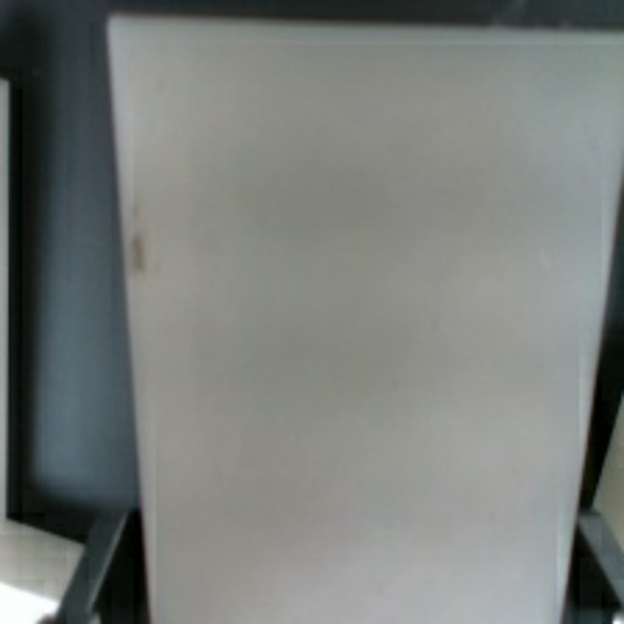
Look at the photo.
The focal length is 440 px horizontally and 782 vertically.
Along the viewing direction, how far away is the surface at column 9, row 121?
22.9 cm
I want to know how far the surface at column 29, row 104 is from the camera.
22.7 cm
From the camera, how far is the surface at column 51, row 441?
26.3 cm
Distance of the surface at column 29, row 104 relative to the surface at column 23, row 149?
1.4 cm
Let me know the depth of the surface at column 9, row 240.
24.0 cm
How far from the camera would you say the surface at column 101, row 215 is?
24.0 cm
